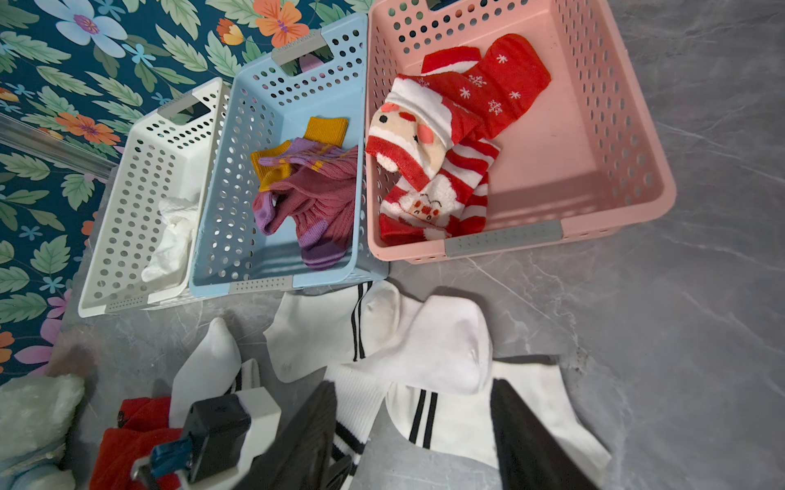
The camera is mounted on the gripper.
(1) Give me the width of the white sock at [328, 329], please. Use millimeters. Answer in JSON.
Solution: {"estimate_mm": 77}
(2) Distance of the white basket at [170, 150] from the lens, in millimeters? Answer in JSON.
Solution: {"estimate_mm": 488}
(3) What's the camera depth reading for the white sock at [328, 329], in millimeters? Answer in JSON.
Solution: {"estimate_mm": 312}
